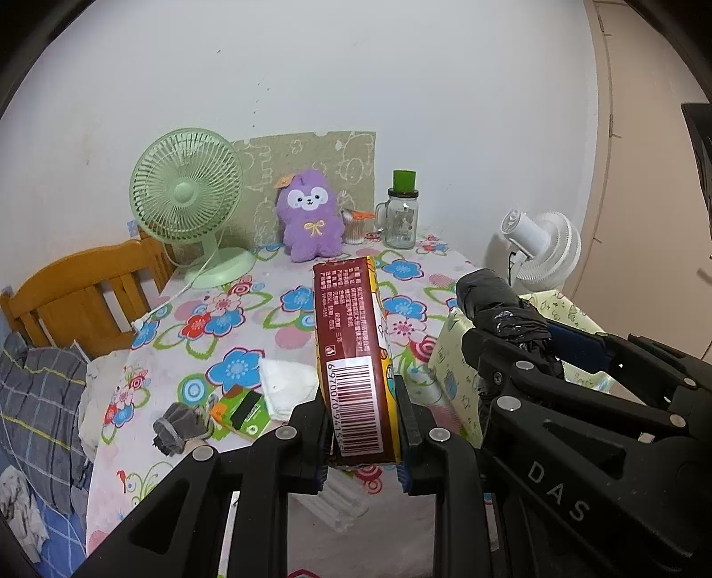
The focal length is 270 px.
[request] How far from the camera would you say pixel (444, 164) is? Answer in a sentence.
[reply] The scene depth at pixel (444, 164) is 684 millimetres.
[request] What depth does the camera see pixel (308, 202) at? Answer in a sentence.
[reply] The scene depth at pixel (308, 202) is 561 millimetres.
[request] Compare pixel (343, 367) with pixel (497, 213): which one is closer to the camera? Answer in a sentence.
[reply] Comparing how far pixel (343, 367) and pixel (497, 213) are from the camera, the nearer is pixel (343, 367).
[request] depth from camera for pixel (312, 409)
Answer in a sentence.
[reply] From the viewpoint of this photo, pixel (312, 409) is 90 millimetres away.
